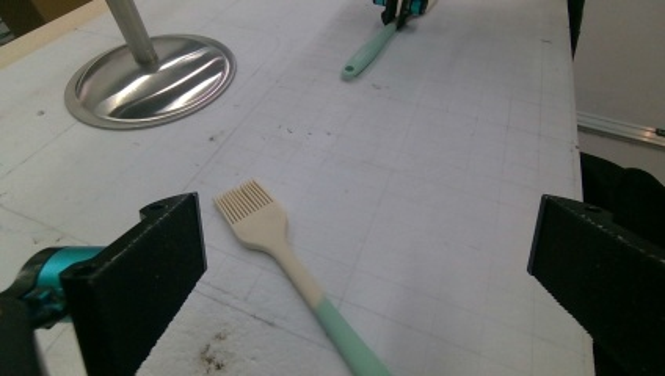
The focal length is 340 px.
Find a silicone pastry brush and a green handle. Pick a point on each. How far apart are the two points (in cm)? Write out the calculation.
Silicone pastry brush: pixel (254, 215), depth ≈ 21.0 cm
Green handle: pixel (361, 359), depth ≈ 16.0 cm
Difference in the image plane ≈ 8.9 cm
Depth difference = 21.0 − 16.0 = 5.0 cm
Straight-line distance = √(difference in the image plane² + depth difference²) = √(8.9² + 5.0²) = 10.2 cm
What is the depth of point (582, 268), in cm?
7.8
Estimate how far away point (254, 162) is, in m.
0.24
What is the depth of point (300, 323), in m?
0.17
